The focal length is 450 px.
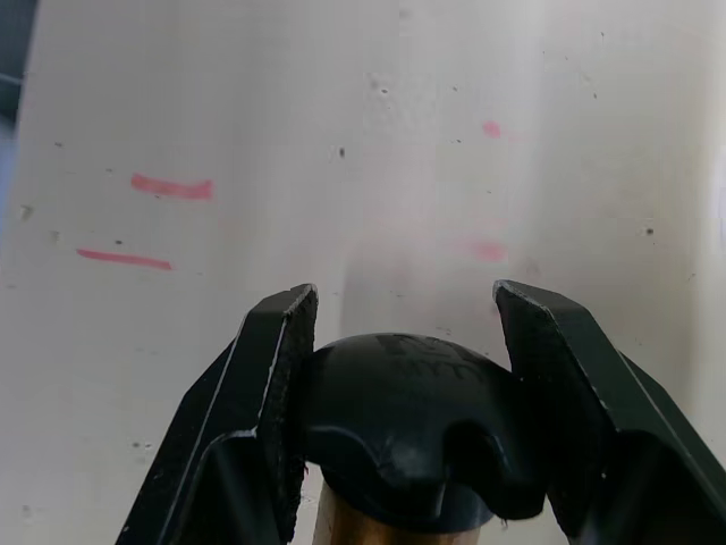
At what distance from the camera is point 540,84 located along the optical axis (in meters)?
0.138

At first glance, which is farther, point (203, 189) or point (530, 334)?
point (203, 189)

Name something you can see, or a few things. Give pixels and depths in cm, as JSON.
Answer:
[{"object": "hand pump", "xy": [397, 432], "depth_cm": 6.2}]

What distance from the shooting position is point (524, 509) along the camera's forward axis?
0.205ft

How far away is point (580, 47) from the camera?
0.139 meters

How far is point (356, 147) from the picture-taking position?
130mm

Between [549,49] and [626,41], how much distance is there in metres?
0.027

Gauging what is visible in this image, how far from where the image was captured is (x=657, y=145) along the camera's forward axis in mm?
142

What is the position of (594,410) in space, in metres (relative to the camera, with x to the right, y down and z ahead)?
(0.031, 0.019, 0.059)

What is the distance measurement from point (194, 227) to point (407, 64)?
0.261ft

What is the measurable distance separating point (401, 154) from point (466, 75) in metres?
0.033

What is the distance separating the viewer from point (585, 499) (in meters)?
0.061

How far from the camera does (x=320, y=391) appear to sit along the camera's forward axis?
0.070 meters

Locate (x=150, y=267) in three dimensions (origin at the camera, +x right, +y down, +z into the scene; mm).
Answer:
(-61, 0, 127)

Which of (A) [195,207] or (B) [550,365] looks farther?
(A) [195,207]

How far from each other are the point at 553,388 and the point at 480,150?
0.282 ft

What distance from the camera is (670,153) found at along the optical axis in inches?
5.63
